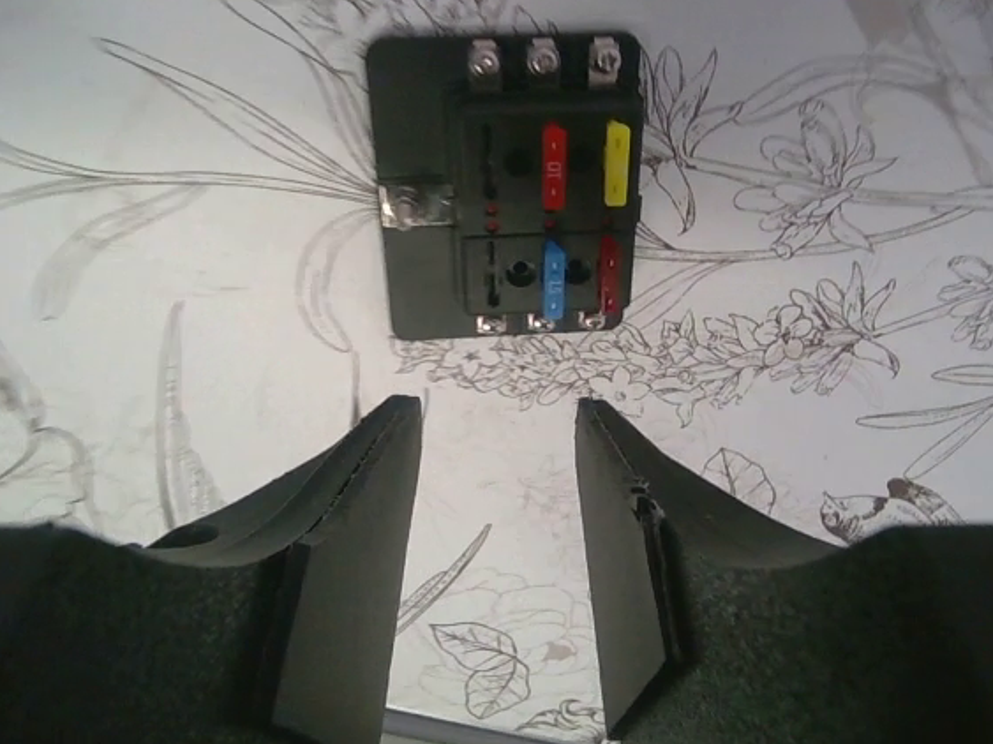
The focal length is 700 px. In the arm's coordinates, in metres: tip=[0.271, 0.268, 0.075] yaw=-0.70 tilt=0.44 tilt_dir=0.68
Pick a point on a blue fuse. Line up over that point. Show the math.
Blue fuse: pixel (556, 256)
Going straight down, the gripper lands at: (473, 321)
Error right in the image: about 0.021 m
Error up in the image: about 0.022 m
Image right, in the arm's axes = (cos(yaw), sin(yaw)) = (cos(-0.70), sin(-0.70)) = (0.765, -0.644)
Image up, in the arm's axes = (-sin(yaw), cos(yaw)) = (0.644, 0.765)
Move = error right * image right + error up * image up = 0.021 * (0.765, -0.644) + 0.022 * (0.644, 0.765) = (0.030, 0.003) m
Target = tip + move = (0.271, 0.268) + (0.030, 0.003) = (0.301, 0.271) m
Distance to move = sqrt(0.030^2 + 0.003^2) = 0.030 m
Lined up to begin with (within 0.02 m)? 0.030 >= 0.02, so no
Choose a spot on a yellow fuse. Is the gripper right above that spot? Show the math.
Yellow fuse: pixel (618, 141)
Going straight down, the gripper lands at: (473, 321)
Error right in the image: about 0.035 m
Error up in the image: about 0.049 m
Image right, in the arm's axes = (cos(yaw), sin(yaw)) = (cos(-0.70), sin(-0.70)) = (0.765, -0.644)
Image up, in the arm's axes = (-sin(yaw), cos(yaw)) = (0.644, 0.765)
Move = error right * image right + error up * image up = 0.035 * (0.765, -0.644) + 0.049 * (0.644, 0.765) = (0.058, 0.015) m
Target = tip + move = (0.271, 0.268) + (0.058, 0.015) = (0.329, 0.283) m
Distance to move = sqrt(0.058^2 + 0.015^2) = 0.060 m
Lined up (within 0.02 m)? 0.060 >= 0.02, so no
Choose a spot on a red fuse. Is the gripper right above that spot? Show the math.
Red fuse: pixel (556, 136)
Going straight down, the gripper lands at: (473, 321)
Error right in the image: about 0.020 m
Error up in the image: about 0.051 m
Image right, in the arm's axes = (cos(yaw), sin(yaw)) = (cos(-0.70), sin(-0.70)) = (0.765, -0.644)
Image up, in the arm's axes = (-sin(yaw), cos(yaw)) = (0.644, 0.765)
Move = error right * image right + error up * image up = 0.020 * (0.765, -0.644) + 0.051 * (0.644, 0.765) = (0.048, 0.026) m
Target = tip + move = (0.271, 0.268) + (0.048, 0.026) = (0.319, 0.294) m
Distance to move = sqrt(0.048^2 + 0.026^2) = 0.055 m
Lined up (within 0.02 m)? 0.055 >= 0.02, so no
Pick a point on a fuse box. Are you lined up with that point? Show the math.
Fuse box: pixel (505, 133)
Going straight down, the gripper lands at: (473, 321)
Error right in the image: about 0.009 m
Error up in the image: about 0.050 m
Image right, in the arm's axes = (cos(yaw), sin(yaw)) = (cos(-0.70), sin(-0.70)) = (0.765, -0.644)
Image up, in the arm's axes = (-sin(yaw), cos(yaw)) = (0.644, 0.765)
Move = error right * image right + error up * image up = 0.009 * (0.765, -0.644) + 0.050 * (0.644, 0.765) = (0.039, 0.032) m
Target = tip + move = (0.271, 0.268) + (0.039, 0.032) = (0.310, 0.300) m
Distance to move = sqrt(0.039^2 + 0.032^2) = 0.050 m
Lined up (within 0.02 m)? 0.050 >= 0.02, so no
